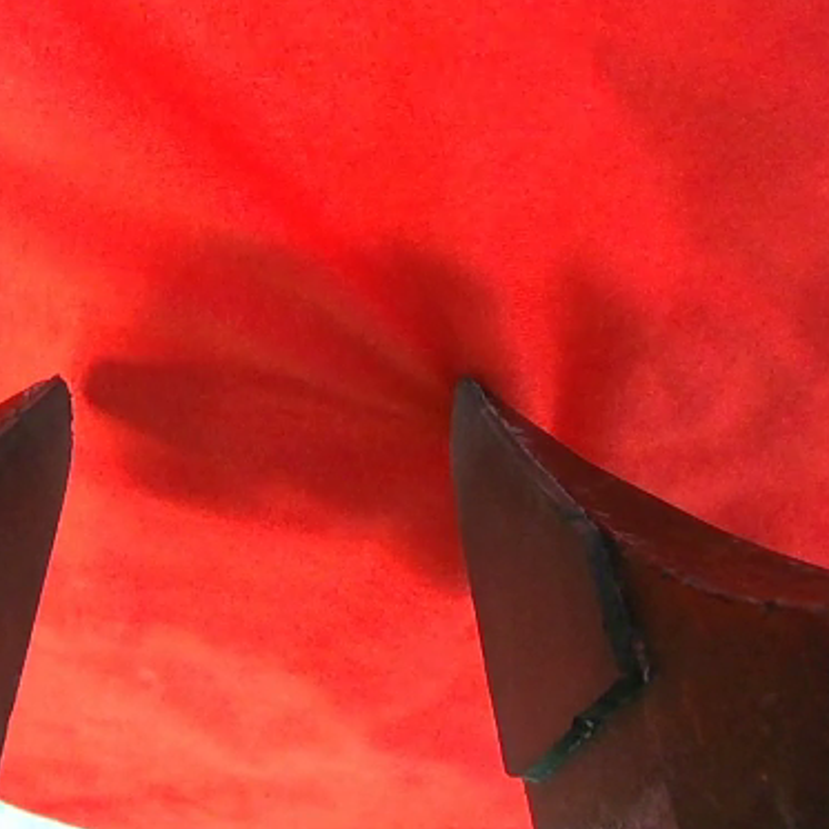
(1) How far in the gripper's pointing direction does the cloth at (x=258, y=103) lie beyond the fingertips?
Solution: Still 2.4 centimetres.
